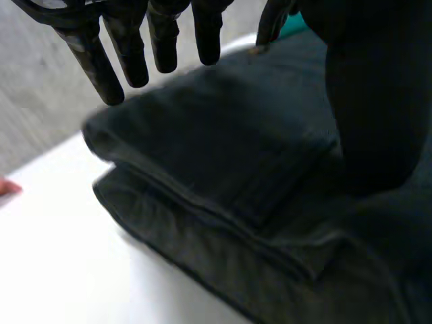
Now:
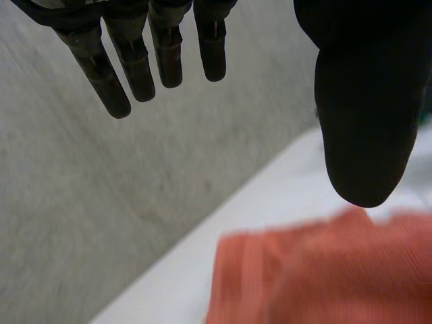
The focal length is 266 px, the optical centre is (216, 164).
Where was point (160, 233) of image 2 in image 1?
[43, 123]
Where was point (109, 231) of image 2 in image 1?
out of view
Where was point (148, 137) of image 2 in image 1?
out of view
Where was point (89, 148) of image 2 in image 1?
out of view
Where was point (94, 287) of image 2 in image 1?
out of view
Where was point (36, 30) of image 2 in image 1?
out of view
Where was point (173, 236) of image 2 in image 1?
[62, 129]
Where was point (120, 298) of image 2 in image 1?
out of view
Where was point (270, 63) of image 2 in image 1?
out of view
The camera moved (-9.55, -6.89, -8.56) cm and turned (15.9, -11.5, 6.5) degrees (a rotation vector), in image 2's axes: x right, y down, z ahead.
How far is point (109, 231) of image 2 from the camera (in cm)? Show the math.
Match in image 1: out of view, so can't triangulate
Depth by eye ≈ 62.6 cm
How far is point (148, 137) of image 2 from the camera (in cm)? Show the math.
Match in image 1: out of view, so can't triangulate
Depth by eye ≈ 70.0 cm
